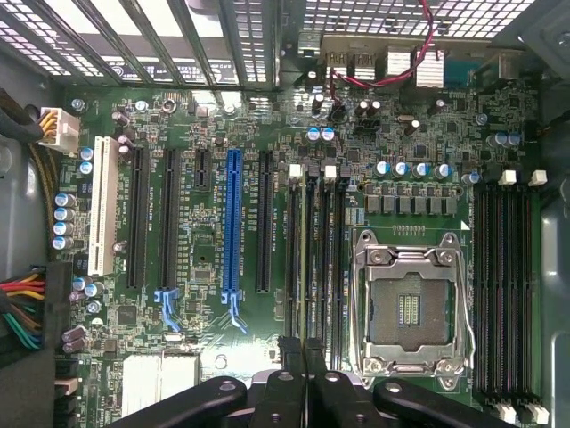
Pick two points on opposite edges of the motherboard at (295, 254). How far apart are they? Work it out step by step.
Actual size ≈ 32.1 cm
Endpoints: (59, 257), (538, 252)
Apparent size = √((538 − 59)² + (257 − 252)²) = 479 px
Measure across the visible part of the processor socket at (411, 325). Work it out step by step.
Actual size ≈ 8.3 cm
Endpoints: (410, 374), (414, 246)
Apparent size = √((414 − 410)² + (374 − 246)²) = 128 px
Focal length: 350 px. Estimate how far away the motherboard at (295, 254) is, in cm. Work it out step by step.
Distance from the camera = focal length × actual size ÷ apparent size = 350 × 32.1 ÷ 479 = 23.5 cm
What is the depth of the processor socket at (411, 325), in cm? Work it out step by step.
Distance from the camera = focal length × actual size ÷ apparent size = 350 × 8.3 ÷ 128 = 22.7 cm
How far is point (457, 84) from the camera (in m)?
0.238
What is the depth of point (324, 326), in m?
0.229
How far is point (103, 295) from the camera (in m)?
0.228
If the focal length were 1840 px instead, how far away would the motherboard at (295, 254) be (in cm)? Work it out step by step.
Distance from the camera = focal length × actual size ÷ apparent size = 1840 × 32.1 ÷ 479 = 123.3 cm
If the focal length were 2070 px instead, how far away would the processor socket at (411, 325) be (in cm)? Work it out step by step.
Distance from the camera = focal length × actual size ÷ apparent size = 2070 × 8.3 ÷ 128 = 134.2 cm
